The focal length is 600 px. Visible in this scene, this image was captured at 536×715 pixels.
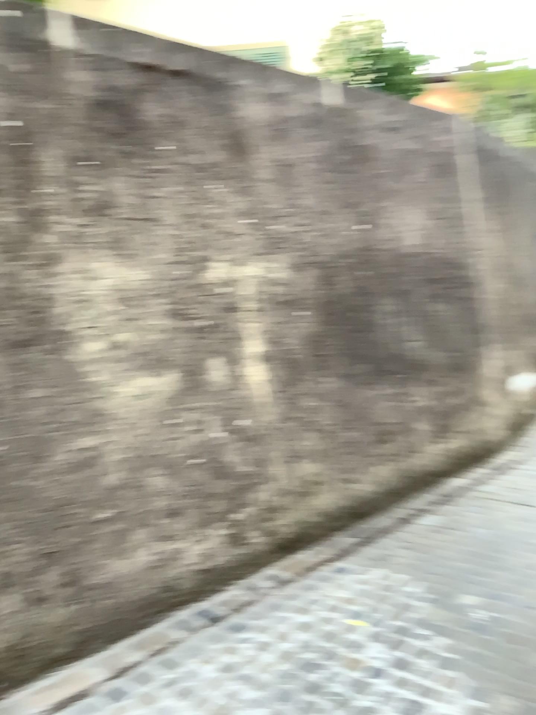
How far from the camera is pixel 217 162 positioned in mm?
3018

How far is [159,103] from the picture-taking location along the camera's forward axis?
2.76 metres

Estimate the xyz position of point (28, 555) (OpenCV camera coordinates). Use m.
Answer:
(-0.89, 0.74, 2.21)

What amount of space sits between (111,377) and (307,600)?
53.4 inches

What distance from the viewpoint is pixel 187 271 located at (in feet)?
9.32

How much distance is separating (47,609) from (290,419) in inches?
60.5

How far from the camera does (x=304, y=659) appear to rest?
2320mm

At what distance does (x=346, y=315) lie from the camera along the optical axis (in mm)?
3729

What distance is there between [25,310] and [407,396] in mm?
2742

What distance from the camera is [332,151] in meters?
3.70

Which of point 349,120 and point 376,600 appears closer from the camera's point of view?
point 376,600

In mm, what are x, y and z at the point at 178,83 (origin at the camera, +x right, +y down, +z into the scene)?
(-429, -1288, 2844)

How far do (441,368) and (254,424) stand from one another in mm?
2057

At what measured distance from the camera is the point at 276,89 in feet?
10.9

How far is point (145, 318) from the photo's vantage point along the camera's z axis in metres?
2.65

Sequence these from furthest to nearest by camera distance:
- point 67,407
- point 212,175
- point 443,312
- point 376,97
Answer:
point 443,312, point 376,97, point 212,175, point 67,407

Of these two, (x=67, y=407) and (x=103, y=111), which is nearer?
(x=67, y=407)

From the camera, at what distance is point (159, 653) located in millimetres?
2383

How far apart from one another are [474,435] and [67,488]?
3.56 m

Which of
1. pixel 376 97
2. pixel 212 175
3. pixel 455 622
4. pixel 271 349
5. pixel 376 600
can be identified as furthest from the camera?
pixel 376 97

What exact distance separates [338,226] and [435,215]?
127 cm

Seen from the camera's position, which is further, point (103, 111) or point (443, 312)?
point (443, 312)

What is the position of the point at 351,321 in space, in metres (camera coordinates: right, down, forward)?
(0.52, -0.21, 3.77)
